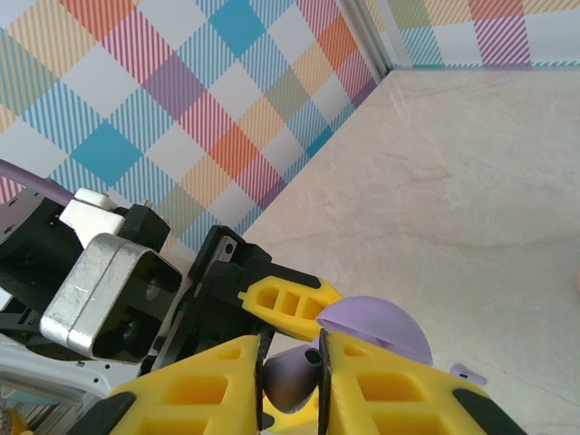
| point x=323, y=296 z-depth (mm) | 164 |
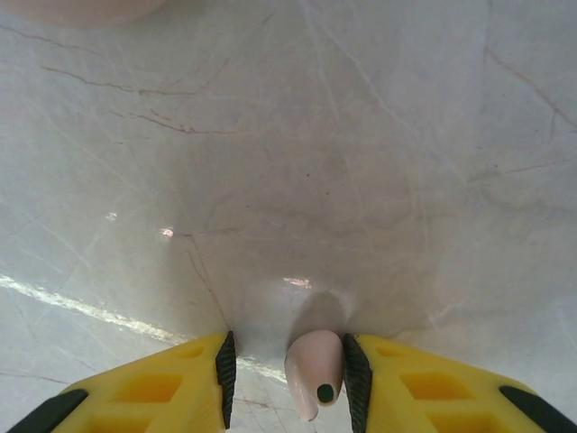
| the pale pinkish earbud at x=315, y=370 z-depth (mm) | 84 |
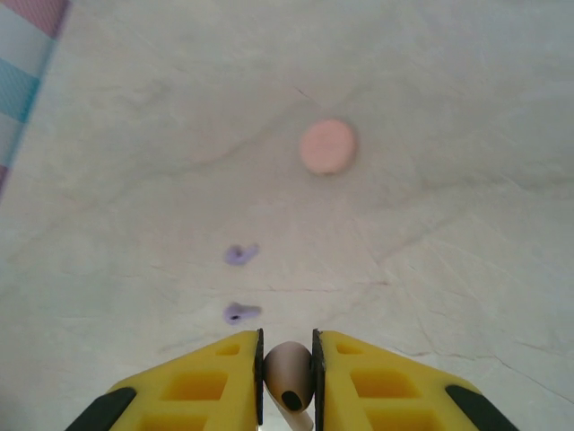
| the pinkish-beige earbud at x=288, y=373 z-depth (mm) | 82 |
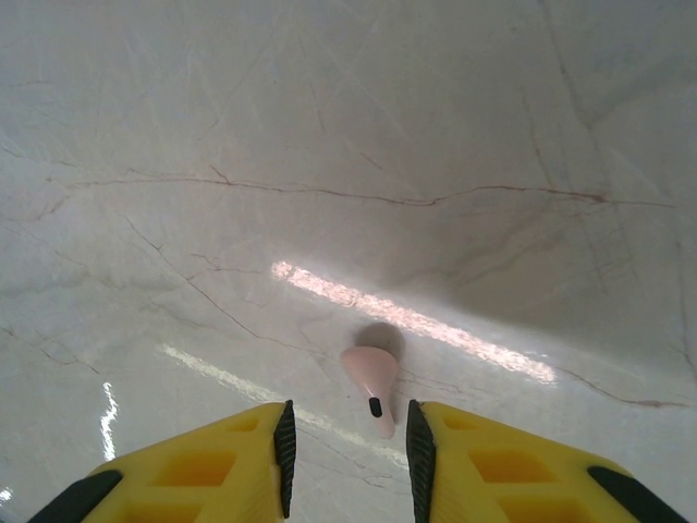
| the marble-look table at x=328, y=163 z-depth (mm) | 113 |
